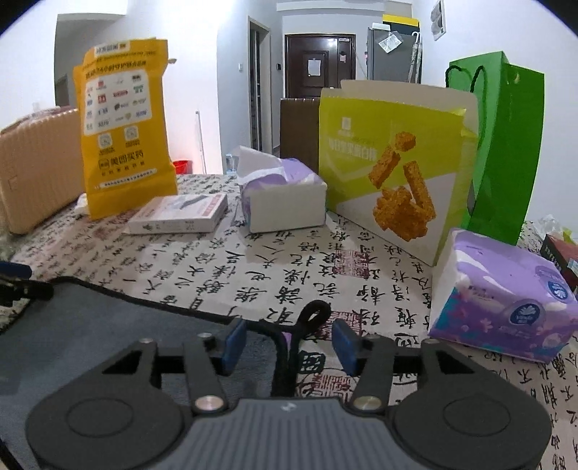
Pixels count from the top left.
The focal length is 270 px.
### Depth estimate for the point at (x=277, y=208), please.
0.327 metres.

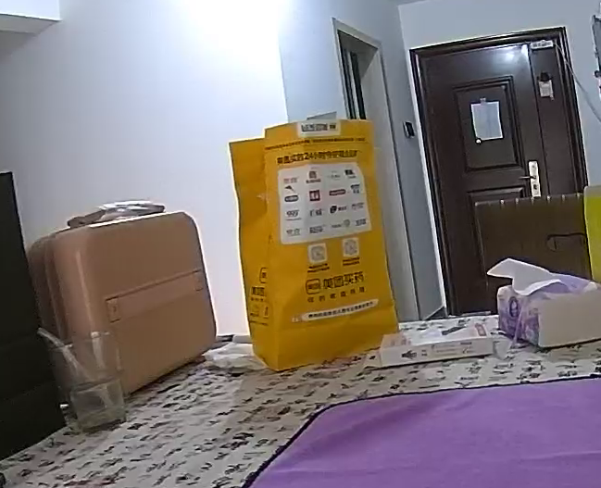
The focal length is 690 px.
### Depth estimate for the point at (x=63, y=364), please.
0.780 metres.

